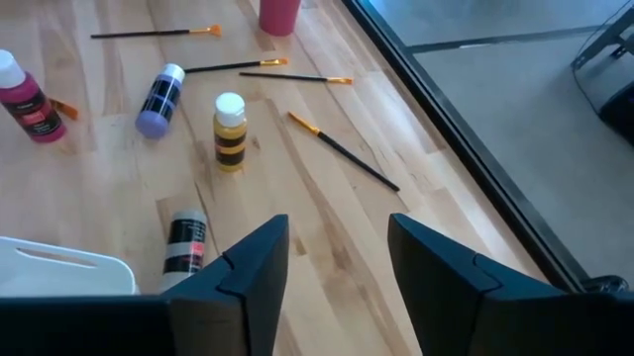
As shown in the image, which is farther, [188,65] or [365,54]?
[365,54]

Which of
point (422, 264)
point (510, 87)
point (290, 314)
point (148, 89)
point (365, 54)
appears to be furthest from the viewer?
point (510, 87)

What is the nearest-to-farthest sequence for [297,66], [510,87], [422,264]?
[422,264]
[297,66]
[510,87]

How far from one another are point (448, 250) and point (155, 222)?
322mm

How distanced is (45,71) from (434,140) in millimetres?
524

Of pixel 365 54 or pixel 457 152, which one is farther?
pixel 365 54

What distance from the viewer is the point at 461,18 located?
2431 millimetres

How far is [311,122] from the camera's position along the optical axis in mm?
448

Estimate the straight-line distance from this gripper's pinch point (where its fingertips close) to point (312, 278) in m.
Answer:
0.244

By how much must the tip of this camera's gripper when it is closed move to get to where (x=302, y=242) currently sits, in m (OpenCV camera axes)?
(-0.025, 0.055, 0.244)

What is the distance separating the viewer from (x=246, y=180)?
378 mm

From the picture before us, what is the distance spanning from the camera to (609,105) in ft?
6.832

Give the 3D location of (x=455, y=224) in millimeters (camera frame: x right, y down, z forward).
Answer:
(178, 63, 409)

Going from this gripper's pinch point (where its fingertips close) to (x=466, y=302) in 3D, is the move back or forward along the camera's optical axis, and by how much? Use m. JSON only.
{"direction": "back", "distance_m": 0.046}

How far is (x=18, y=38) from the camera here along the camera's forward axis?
0.413 m

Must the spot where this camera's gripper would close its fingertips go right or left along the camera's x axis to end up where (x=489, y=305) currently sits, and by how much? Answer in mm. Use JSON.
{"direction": "right", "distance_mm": 20}

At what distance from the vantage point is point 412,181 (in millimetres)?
431

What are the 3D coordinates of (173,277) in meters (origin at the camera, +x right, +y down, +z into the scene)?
(-0.123, 0.089, 0.278)

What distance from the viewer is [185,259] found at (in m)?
0.287

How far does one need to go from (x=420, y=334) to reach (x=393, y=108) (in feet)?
1.473

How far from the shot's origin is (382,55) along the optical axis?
22.18 inches

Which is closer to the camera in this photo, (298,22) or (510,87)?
(298,22)

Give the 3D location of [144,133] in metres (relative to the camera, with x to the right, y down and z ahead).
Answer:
(-0.196, -0.048, 0.367)

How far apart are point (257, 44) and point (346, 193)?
0.282 meters

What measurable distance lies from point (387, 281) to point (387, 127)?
22.5 cm

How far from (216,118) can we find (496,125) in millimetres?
1941

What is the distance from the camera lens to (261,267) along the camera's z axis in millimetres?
70
